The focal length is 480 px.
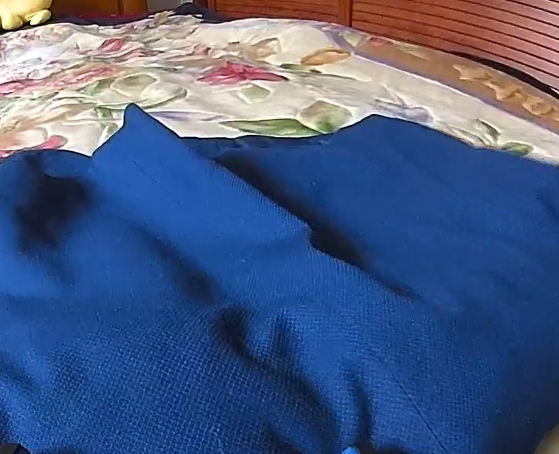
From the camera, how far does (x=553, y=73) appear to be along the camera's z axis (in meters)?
0.77

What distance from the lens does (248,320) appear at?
168 mm

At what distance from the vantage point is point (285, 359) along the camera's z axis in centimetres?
15.1

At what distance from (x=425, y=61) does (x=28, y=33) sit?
114.8cm

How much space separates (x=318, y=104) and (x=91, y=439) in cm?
50.7

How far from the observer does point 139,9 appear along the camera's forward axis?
170.2 centimetres

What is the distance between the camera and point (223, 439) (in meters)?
0.12

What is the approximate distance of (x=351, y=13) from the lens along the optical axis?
3.675 feet

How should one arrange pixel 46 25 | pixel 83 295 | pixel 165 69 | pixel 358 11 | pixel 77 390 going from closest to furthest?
pixel 77 390, pixel 83 295, pixel 165 69, pixel 358 11, pixel 46 25

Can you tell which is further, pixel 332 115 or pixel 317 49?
pixel 317 49

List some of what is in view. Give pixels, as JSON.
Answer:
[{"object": "blue garment", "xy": [167, 307]}, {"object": "bed", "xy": [120, 67]}]

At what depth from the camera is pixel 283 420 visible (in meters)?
0.13

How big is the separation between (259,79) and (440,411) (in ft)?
1.95

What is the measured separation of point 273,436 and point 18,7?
158.2 centimetres

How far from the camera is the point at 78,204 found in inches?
10.32

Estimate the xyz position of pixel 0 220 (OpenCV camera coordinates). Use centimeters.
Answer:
(-15.2, -0.9, 23.4)

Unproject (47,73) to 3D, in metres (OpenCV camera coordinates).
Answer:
(-0.440, -0.331, 0.852)

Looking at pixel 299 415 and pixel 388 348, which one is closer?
pixel 299 415
